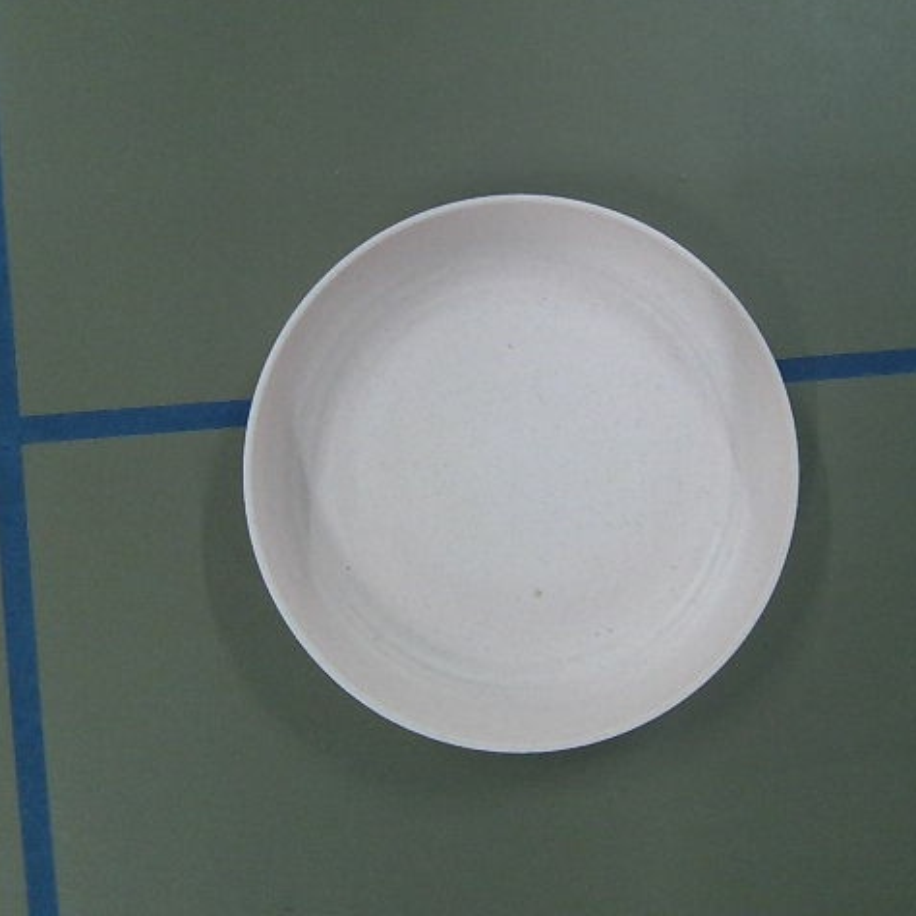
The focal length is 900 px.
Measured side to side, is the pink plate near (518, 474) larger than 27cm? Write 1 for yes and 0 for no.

0

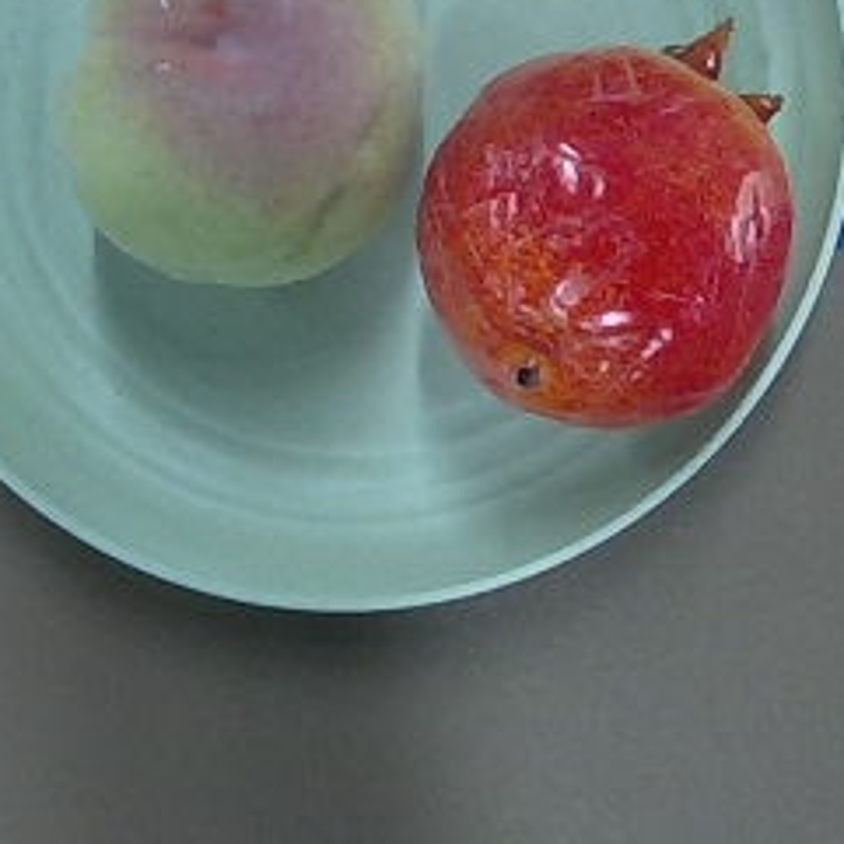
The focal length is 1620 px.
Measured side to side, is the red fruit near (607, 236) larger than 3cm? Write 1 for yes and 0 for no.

1

